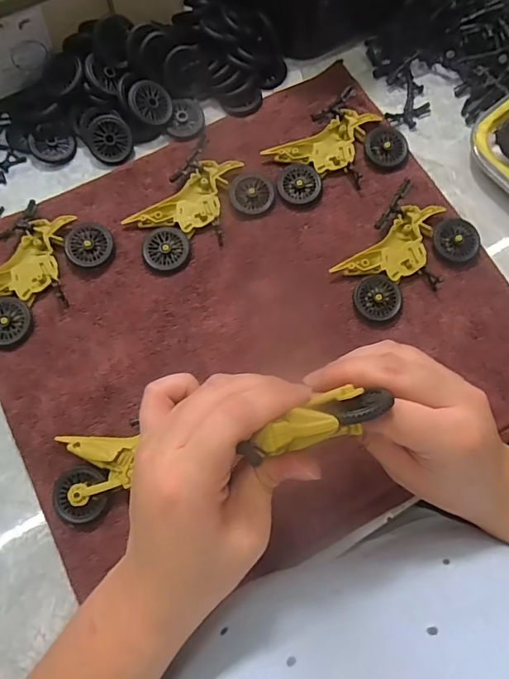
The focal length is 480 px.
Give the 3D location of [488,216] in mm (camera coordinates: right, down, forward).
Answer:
(199, -105, 409)

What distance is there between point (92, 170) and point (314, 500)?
0.33 meters

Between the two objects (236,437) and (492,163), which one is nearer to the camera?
(236,437)

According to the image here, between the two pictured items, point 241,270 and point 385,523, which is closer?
point 385,523

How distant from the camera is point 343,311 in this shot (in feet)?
1.23

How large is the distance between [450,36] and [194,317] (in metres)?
0.35

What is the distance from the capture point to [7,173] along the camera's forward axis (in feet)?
1.36

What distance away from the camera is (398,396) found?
0.759 ft

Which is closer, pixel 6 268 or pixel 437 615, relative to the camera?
pixel 437 615

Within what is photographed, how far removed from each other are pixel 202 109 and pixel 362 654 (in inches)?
16.53

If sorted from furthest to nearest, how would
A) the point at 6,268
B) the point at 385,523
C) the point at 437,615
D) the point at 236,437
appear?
the point at 6,268
the point at 385,523
the point at 437,615
the point at 236,437

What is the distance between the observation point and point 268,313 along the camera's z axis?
37.5 cm

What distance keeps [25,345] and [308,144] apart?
0.28 metres

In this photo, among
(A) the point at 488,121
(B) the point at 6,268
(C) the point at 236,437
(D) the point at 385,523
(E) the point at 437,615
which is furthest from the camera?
(A) the point at 488,121

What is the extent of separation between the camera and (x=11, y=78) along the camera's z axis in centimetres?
41.2

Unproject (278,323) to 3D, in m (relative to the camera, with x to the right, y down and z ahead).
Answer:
(0.019, -0.013, 0.374)

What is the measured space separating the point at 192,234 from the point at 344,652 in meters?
0.30

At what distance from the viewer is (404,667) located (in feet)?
0.70

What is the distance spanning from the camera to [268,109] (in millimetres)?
433

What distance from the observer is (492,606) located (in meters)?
0.23

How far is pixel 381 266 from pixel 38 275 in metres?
0.27

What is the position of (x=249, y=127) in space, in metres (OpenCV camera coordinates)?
(-0.005, -0.187, 0.425)

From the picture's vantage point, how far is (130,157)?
1.379ft
